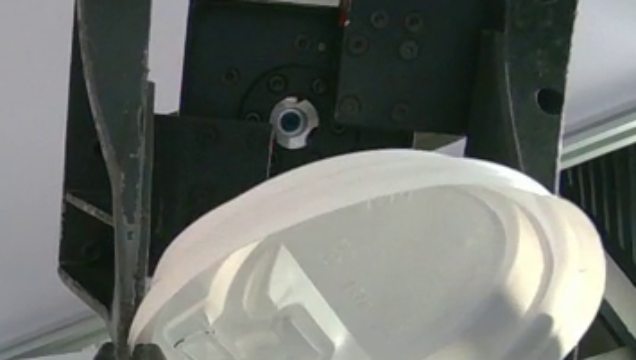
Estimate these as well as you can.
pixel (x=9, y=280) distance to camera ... 835 mm.
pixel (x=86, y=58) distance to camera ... 199 mm.
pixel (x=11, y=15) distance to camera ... 664 mm.
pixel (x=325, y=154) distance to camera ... 250 mm.
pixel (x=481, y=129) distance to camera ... 232 mm.
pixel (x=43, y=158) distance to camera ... 756 mm.
